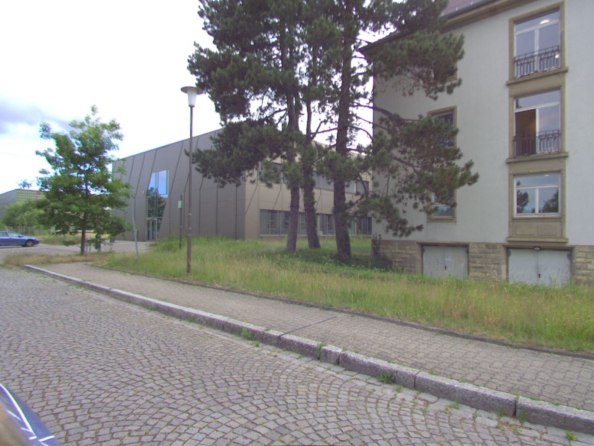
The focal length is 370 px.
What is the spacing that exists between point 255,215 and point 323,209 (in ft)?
29.0

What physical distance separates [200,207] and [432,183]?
24936 mm

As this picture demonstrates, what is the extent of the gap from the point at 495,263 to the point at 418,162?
574 centimetres

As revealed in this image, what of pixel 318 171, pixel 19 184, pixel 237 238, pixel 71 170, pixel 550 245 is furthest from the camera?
pixel 237 238

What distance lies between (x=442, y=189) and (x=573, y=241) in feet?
22.2

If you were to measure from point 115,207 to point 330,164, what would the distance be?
504 inches

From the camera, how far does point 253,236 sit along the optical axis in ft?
99.2

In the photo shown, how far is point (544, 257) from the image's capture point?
15.8 metres

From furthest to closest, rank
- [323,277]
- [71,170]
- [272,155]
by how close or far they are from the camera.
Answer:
[71,170] → [272,155] → [323,277]

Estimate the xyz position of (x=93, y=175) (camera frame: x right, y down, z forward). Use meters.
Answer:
(-10.30, -2.35, 19.15)

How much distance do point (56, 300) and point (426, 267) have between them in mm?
16520

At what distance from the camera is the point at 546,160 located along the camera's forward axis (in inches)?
610

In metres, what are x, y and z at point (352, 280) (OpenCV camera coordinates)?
(1.58, 1.57, 10.50)

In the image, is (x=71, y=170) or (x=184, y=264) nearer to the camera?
(x=184, y=264)

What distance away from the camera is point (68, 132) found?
1915 cm

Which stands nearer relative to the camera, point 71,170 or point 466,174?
point 466,174

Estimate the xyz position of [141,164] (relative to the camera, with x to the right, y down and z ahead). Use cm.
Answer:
(-1768, -646, 4288)

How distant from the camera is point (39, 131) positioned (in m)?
18.8

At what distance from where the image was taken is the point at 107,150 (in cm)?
1926

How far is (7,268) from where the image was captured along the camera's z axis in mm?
15696

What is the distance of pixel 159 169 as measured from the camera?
130 feet

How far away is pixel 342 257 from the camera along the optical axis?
725 inches
